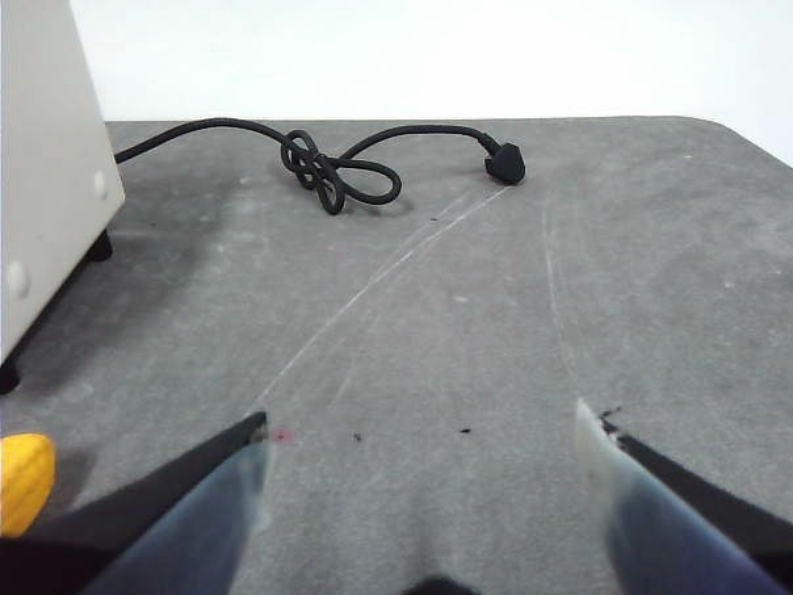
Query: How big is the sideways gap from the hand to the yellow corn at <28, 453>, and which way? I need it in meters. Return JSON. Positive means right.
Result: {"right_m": -0.160}
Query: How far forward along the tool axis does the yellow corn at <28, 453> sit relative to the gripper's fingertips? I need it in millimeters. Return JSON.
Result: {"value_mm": 85}
